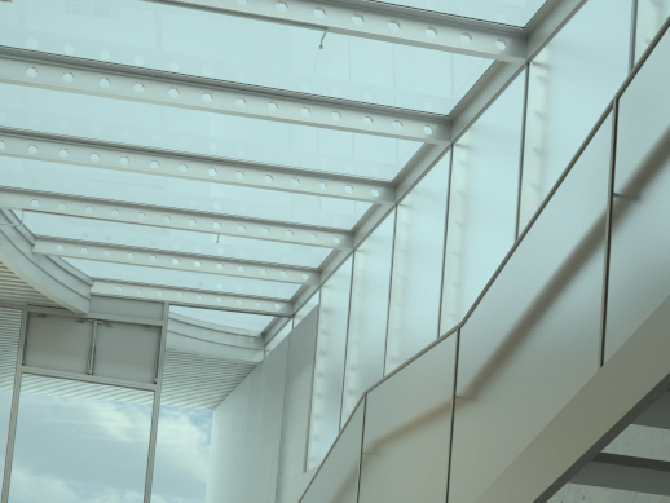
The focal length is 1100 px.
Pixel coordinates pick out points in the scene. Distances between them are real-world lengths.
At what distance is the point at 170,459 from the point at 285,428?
178 centimetres

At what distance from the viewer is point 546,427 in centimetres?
405

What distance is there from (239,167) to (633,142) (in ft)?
28.4

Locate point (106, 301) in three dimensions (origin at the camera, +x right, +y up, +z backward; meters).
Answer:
(-3.37, -0.76, -16.71)

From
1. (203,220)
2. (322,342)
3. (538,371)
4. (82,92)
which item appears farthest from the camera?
(322,342)

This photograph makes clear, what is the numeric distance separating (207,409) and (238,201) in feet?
14.3

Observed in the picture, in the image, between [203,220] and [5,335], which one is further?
[5,335]

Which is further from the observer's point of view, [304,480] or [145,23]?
[304,480]

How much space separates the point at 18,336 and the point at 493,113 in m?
8.81

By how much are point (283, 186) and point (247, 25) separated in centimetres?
299

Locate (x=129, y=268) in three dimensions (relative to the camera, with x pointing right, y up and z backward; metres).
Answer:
(-2.91, -0.27, -16.18)

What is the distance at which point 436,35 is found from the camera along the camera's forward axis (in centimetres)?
940

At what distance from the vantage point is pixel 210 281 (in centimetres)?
1663

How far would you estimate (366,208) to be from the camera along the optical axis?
44.3ft

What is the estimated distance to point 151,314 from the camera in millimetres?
16831

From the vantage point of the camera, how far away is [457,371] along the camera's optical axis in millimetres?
5158

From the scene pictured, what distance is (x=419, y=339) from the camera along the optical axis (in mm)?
10997

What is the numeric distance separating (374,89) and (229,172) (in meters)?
2.30

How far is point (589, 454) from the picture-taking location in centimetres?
372

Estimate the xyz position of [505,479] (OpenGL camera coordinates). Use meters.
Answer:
(0.68, -0.89, -4.32)

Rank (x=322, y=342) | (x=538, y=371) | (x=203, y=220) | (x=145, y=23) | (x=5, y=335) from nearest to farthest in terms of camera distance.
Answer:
(x=538, y=371) → (x=145, y=23) → (x=203, y=220) → (x=322, y=342) → (x=5, y=335)

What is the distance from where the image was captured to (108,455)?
629 inches

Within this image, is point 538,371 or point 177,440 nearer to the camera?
point 538,371
